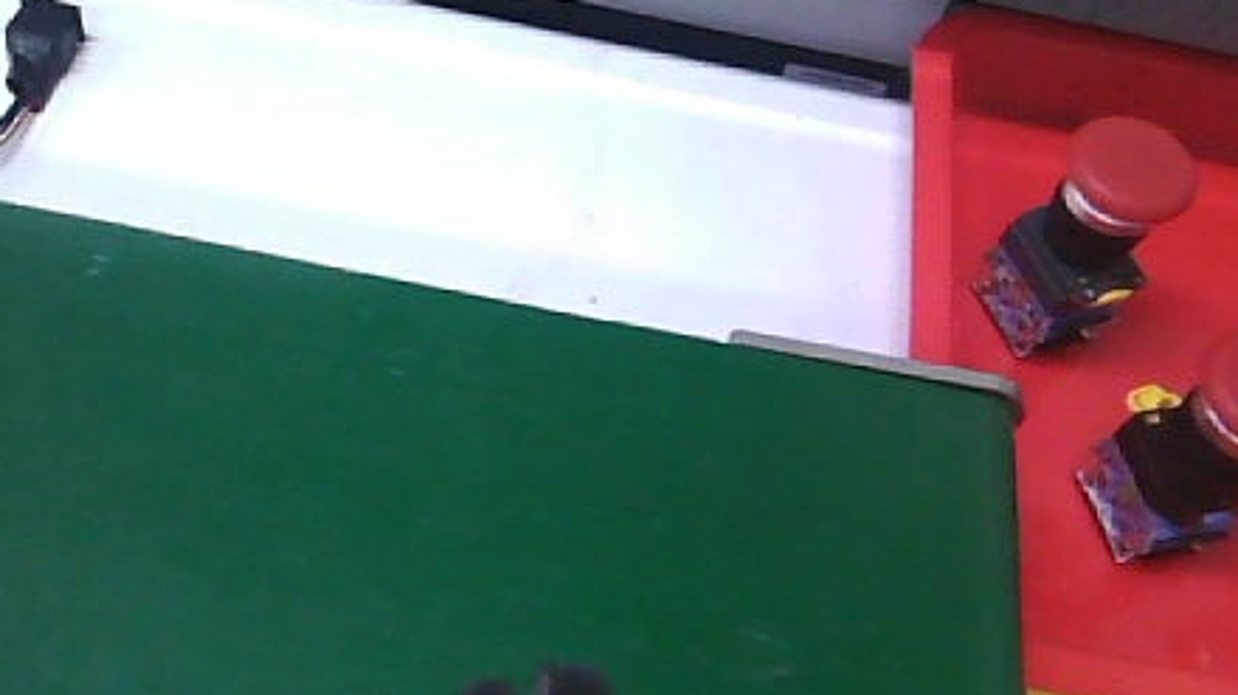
Give me the width of the red button at column 1129, row 164, please. Answer: 0.035 metres
